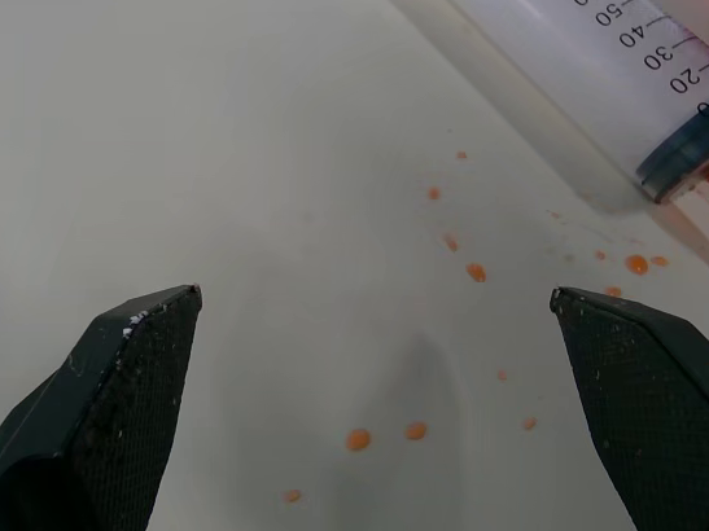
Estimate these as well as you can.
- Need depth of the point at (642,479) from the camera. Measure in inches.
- 2.9 in
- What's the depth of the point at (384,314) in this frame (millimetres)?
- 136 mm
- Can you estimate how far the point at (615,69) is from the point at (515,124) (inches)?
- 1.3 in
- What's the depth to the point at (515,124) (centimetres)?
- 17.3 cm
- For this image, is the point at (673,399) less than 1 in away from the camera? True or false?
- False
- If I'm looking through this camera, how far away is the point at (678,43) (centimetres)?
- 15.7 cm
